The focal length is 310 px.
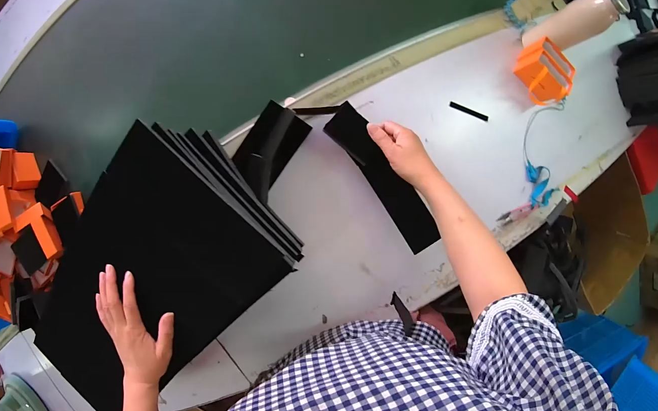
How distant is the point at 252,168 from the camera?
474 millimetres

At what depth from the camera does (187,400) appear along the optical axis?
54.5 centimetres

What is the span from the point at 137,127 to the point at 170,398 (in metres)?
0.610

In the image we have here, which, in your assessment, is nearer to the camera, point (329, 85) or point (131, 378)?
point (131, 378)

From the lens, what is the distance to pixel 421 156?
1.407 feet

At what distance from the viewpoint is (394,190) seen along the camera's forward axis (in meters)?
0.461

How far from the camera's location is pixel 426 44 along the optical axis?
0.504 m

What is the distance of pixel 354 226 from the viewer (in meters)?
0.523

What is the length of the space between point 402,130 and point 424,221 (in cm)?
14.1

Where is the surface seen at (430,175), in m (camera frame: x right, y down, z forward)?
(0.141, -0.042, 0.412)

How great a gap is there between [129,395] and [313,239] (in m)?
0.387

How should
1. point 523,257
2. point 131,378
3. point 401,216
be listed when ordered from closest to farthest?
point 131,378 < point 401,216 < point 523,257

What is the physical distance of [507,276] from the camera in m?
0.336

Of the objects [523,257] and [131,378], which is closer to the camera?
[131,378]

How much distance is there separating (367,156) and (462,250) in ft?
0.655

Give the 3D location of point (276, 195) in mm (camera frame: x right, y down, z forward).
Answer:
(-87, -18, 515)

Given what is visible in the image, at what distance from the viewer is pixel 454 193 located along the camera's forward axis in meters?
0.403

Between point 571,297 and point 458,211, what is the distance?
491mm

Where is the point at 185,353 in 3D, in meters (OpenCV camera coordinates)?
(-0.225, 0.231, 0.407)

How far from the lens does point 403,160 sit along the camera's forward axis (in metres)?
0.432

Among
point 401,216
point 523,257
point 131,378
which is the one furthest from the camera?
point 523,257

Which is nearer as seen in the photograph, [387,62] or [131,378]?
[131,378]

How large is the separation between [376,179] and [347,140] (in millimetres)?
74
